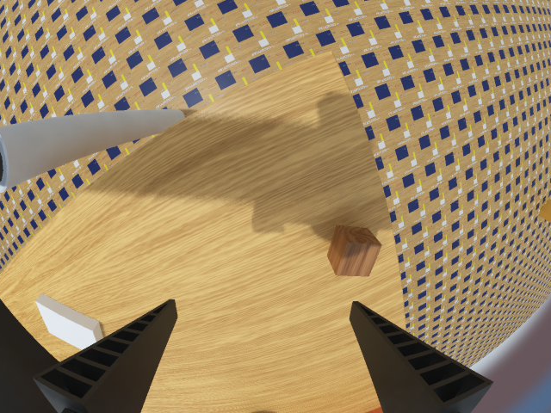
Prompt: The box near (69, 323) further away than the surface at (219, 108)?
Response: yes

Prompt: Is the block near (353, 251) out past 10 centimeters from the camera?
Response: yes

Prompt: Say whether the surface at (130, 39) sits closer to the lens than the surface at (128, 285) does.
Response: no

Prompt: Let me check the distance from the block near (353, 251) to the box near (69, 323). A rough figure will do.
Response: About 43 centimeters.

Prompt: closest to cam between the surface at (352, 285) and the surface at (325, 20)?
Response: The surface at (352, 285), it seems.

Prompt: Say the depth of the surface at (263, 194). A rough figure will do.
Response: 22 centimeters.

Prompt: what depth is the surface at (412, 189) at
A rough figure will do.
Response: Roughly 117 centimeters.

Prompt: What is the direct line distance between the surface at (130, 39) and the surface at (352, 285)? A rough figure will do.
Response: Just about 125 centimeters.

